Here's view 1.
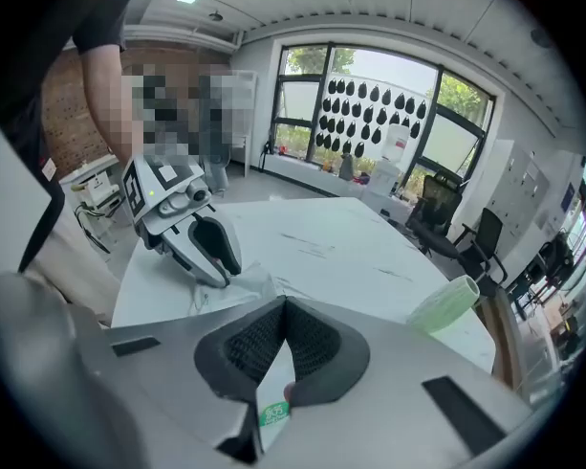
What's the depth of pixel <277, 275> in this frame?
around 24.8 cm

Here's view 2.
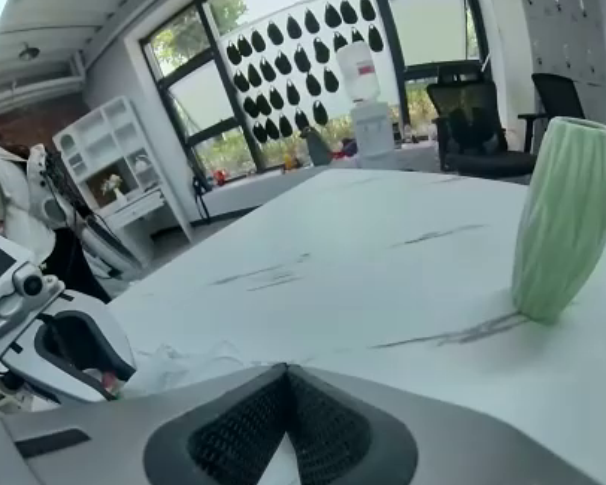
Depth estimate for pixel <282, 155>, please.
around 260.8 cm

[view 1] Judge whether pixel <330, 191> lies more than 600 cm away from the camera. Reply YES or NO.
NO

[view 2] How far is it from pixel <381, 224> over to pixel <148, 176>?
around 295.7 cm

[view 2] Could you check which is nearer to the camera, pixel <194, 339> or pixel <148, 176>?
pixel <194, 339>

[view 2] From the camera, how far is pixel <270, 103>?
around 227.9 cm

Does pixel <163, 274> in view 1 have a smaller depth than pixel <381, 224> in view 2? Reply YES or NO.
YES

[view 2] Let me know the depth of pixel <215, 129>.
around 255.1 cm

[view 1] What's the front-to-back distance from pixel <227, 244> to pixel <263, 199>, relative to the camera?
around 186.7 cm

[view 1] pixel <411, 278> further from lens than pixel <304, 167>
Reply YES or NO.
NO

